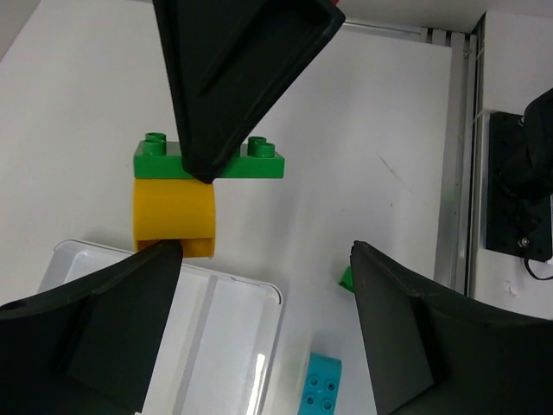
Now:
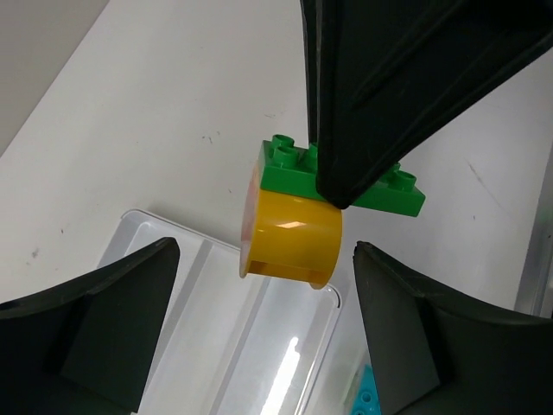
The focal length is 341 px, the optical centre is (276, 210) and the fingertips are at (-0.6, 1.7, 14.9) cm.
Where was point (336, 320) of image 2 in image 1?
[280, 316]
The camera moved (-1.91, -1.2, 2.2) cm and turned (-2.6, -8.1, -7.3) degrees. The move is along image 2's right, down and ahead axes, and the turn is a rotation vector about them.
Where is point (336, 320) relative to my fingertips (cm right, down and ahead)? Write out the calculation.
Match in image 1: (280, 316)
Lens distortion: small, but there's too little parallax to triangulate reliably
Depth ~ 36.0 cm
Right of the camera = (x - centre x) * depth / focal length = (336 - 276) * 36.0 / 341 = 6.3 cm
Down from the camera = (y - centre y) * depth / focal length = (320 - 210) * 36.0 / 341 = 11.6 cm
Offset = (right, down, depth) - fingertips = (6.3, 11.6, 36.0) - (-0.6, 1.7, 14.9) = (6.9, 9.9, 21.1) cm
Is that point where the fingertips would close? no
